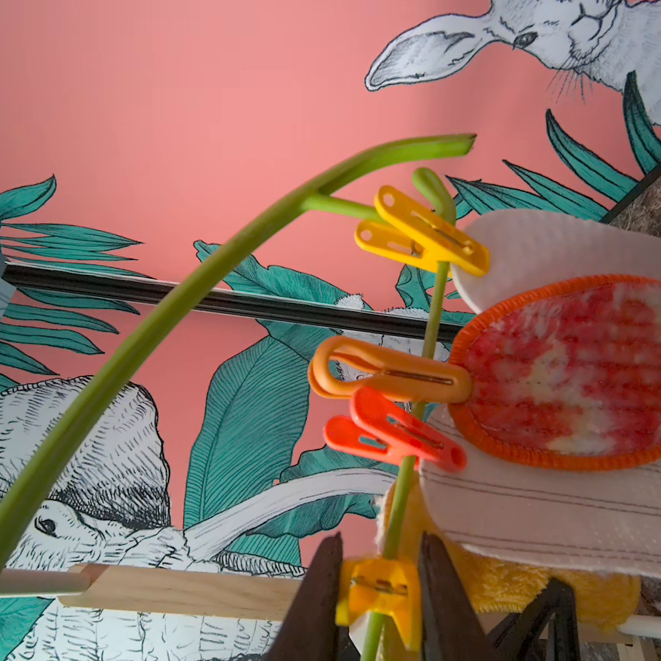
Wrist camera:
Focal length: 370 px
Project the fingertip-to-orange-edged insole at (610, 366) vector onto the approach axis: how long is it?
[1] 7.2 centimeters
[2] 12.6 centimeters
[1]

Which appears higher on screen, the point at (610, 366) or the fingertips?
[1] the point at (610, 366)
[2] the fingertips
[1]

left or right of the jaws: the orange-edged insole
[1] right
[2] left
[1]

